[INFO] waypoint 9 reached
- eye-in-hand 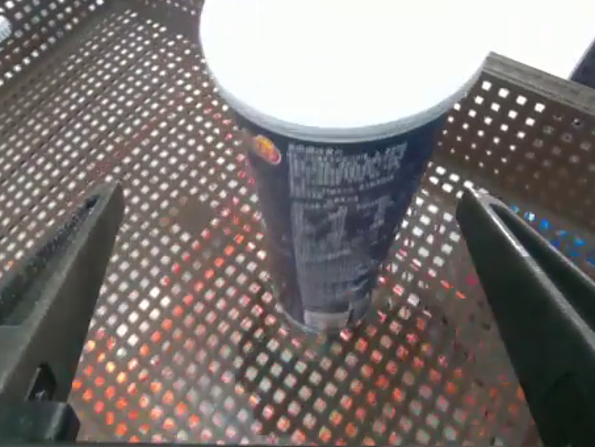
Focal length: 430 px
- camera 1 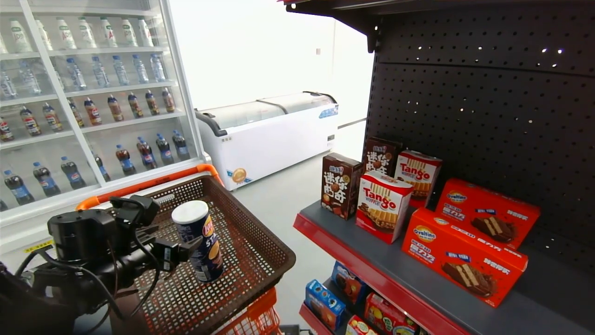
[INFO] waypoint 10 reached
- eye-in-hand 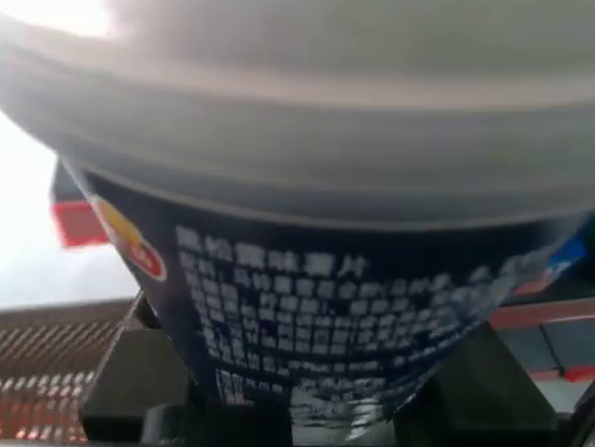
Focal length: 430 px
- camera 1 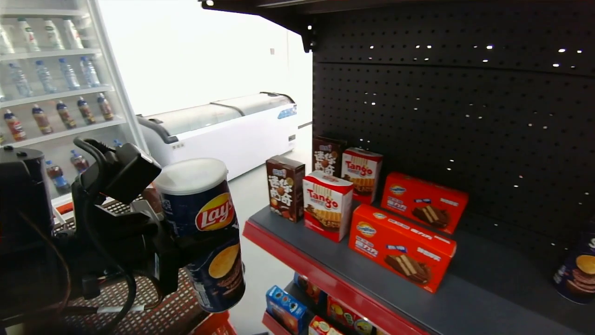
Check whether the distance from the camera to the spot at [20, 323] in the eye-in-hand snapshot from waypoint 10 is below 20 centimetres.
no

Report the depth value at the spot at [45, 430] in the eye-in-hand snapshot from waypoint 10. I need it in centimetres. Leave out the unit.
35.1

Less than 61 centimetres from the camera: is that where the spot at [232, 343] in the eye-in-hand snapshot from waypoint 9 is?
yes

